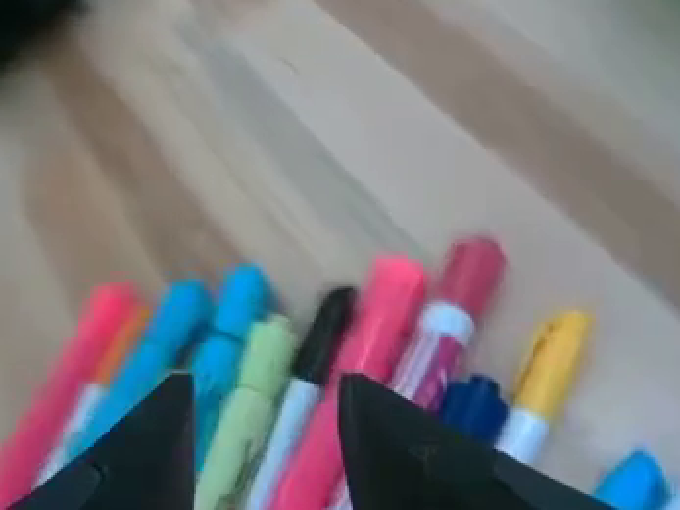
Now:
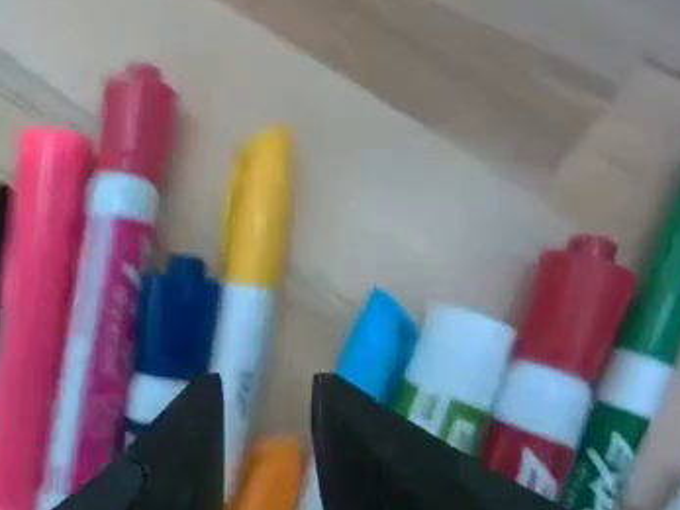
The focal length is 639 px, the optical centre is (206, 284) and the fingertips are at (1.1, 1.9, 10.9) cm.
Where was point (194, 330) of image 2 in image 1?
[482, 433]
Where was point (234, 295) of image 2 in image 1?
[517, 417]
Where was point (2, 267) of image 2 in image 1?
[340, 344]
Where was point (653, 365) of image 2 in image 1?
out of view
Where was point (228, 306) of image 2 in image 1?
[511, 424]
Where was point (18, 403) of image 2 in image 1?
[328, 441]
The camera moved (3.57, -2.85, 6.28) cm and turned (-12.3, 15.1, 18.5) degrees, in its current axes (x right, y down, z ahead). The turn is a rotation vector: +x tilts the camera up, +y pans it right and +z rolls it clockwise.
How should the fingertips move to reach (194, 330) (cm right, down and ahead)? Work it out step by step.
Same point in image 1: (482, 433)
Lens distortion: small
Corrected for the turn = (482, 433) rotated by (12.3, -15.1, -18.5) degrees = (307, 228)
Shift in x = 307 − 194 = 113 px
Pixels from centre = 307 − 206 = 101 px
Depth = (focal length × move right − pixels from centre × move ahead) / shift = (639 × 3.57 − 101 × 6.28) / 113 = (2281.23 − 634.28) / 113 = 1646.95 / 113 = 14.6 cm
Right of the camera = (x − centre x) × depth / focal length = (194 − 206) × 14.6 / 639 = -0.3 cm
Down from the camera = (y − centre y) × depth / focal length = (330 − 284) × 14.6 / 639 = 1.1 cm
Offset = (right, down, depth) − fingertips = (-0.3, 1.1, 14.6) − (1.1, 1.9, 10.9) = (-1.4, -0.8, 3.7) cm
Between the fingers? no
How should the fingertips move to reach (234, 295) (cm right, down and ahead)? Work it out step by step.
Same point in image 1: (517, 417)
Lens distortion: small
Corrected for the turn = (517, 417) rotated by (12.3, -15.1, -18.5) degrees = (331, 204)
Shift in x = 331 − 234 = 97 px
Pixels from centre = 331 − 206 = 125 px
Depth = (focal length × move right − pixels from centre × move ahead) / shift = (639 × 3.57 − 125 × 6.28) / 97 = (2281.23 − 785) / 97 = 1496.23 / 97 = 15.4 cm
Right of the camera = (x − centre x) × depth / focal length = (234 − 206) × 15.4 / 639 = 0.7 cm
Down from the camera = (y − centre y) × depth / focal length = (295 − 284) × 15.4 / 639 = 0.3 cm
Offset = (right, down, depth) − fingertips = (0.7, 0.3, 15.4) − (1.1, 1.9, 10.9) = (-0.4, -1.6, 4.5) cm
Between the fingers? no
